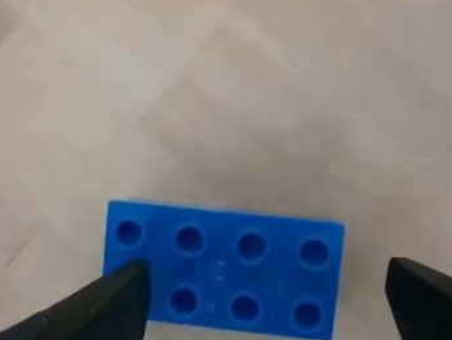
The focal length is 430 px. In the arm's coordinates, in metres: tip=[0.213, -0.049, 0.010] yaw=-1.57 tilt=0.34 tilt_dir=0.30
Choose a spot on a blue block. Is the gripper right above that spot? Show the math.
Blue block: pixel (226, 268)
Going straight down, the gripper lands at: (268, 270)
Offset right in the picture ≈ -0.011 m
Offset up in the picture ≈ 0.000 m
Picture right, in the arm's axes = (cos(yaw), sin(yaw)) = (cos(-1.57), sin(-1.57)) = (0.001, -1.000)
Picture up, in the arm's axes = (-sin(yaw), cos(yaw)) = (1.000, 0.001)
Move = offset right * picture right + offset up * picture up = -0.011 * (0.001, -1.000) + 0.000 * (1.000, 0.001) = (0.000, 0.011) m
Target = tip + move = (0.213, -0.049) + (0.000, 0.011) = (0.213, -0.038) m
Length of the move = sqrt(0.000^2 + 0.011^2) = 0.011 m
Lined up (within 0.02 m)? 0.011 < 0.02, so yes
